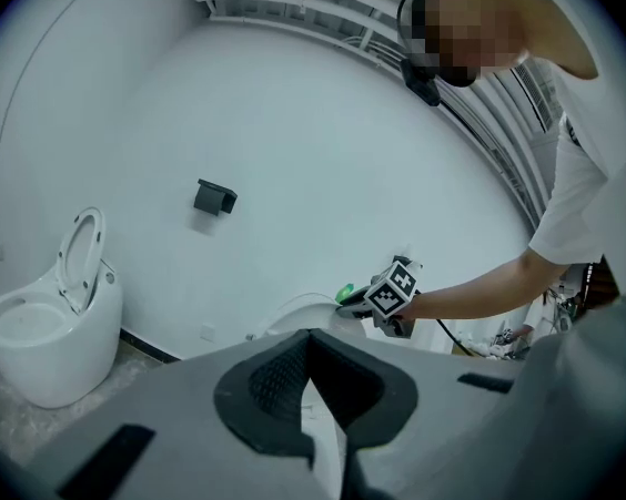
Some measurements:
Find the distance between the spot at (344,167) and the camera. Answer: About 35.7 inches.
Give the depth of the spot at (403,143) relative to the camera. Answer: About 39.4 inches.
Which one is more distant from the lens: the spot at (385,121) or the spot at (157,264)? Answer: The spot at (385,121).
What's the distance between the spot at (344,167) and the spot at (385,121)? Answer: About 21.7 inches.
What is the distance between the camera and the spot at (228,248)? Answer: About 31.3 inches.
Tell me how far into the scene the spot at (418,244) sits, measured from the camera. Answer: About 41.6 inches.
